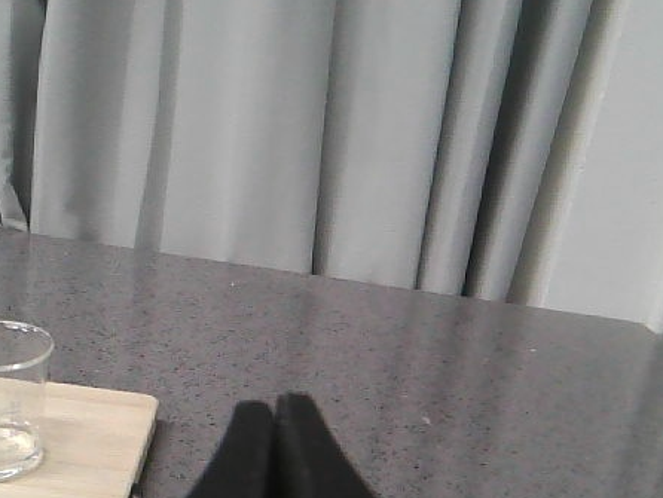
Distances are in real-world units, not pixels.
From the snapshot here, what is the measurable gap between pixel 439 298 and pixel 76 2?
0.459 meters

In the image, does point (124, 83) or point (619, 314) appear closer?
point (124, 83)

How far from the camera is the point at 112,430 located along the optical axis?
0.389 meters

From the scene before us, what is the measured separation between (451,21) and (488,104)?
0.294 feet

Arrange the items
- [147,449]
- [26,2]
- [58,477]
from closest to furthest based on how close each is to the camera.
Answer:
1. [58,477]
2. [147,449]
3. [26,2]

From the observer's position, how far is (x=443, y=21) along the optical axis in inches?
27.80

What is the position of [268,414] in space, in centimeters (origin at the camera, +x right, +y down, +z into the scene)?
(-0.9, 2.4, 10.7)

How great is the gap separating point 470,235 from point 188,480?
0.474 meters

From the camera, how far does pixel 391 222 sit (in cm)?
76.5

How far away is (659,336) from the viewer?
2.523 ft

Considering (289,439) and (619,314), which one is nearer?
(289,439)

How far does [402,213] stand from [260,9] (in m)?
0.246

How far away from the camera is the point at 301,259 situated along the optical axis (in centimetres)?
76.8

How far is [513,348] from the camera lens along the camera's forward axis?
2.187 ft

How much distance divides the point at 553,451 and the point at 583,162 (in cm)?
35.3

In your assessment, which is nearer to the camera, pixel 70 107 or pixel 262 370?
pixel 262 370

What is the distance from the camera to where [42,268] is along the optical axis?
0.650m

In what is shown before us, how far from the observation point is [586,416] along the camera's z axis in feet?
1.833

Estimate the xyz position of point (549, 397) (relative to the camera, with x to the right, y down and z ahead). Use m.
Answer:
(0.168, 0.115, 0.579)

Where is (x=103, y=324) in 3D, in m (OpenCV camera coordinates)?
(-0.179, 0.059, 0.561)

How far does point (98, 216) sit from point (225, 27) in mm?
236

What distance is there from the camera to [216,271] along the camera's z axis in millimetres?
725

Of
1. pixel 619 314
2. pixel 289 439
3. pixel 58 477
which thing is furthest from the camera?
pixel 619 314
